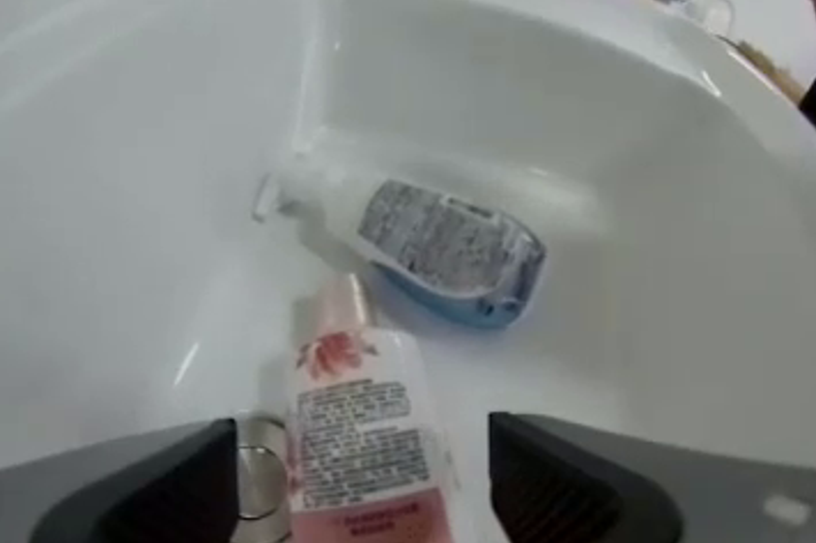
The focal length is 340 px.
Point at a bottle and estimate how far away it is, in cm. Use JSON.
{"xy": [463, 258], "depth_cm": 16.3}
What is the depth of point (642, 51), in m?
0.19
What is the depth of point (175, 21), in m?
0.14
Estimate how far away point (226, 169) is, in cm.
18.9
